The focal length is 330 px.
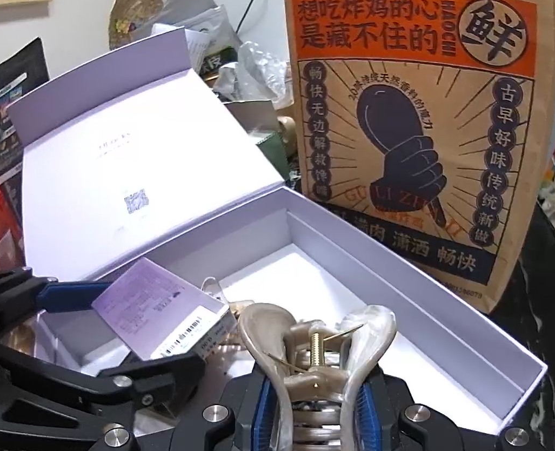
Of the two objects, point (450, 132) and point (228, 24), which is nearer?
point (450, 132)

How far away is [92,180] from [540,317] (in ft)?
1.212

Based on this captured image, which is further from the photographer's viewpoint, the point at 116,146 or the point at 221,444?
the point at 116,146

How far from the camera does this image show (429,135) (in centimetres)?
16.1

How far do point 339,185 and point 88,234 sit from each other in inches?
7.58

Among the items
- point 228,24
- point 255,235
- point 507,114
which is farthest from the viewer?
point 228,24

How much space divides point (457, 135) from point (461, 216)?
0.046 metres

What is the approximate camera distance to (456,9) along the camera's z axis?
4.51 inches

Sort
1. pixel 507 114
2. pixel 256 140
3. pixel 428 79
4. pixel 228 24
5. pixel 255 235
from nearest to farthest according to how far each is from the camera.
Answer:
pixel 507 114, pixel 428 79, pixel 255 235, pixel 256 140, pixel 228 24

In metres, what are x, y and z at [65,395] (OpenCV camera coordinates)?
(-0.076, 0.055, 0.087)

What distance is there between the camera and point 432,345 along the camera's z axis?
0.161 m

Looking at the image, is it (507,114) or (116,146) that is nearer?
(507,114)

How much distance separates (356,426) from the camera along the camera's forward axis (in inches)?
3.55

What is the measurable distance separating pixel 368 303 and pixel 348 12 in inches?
7.14

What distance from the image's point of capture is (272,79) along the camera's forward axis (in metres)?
0.397

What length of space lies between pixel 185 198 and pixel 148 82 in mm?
195

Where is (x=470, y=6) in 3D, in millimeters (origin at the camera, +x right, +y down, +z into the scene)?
(82, -104, 109)

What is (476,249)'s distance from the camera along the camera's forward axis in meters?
0.169

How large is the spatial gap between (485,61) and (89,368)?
320 mm

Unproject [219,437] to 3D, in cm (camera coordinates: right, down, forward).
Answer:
(-1.6, 5.2, 7.0)

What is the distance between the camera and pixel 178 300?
16.9cm

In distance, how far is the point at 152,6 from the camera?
58.5 centimetres

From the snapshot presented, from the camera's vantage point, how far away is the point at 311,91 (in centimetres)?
19.9
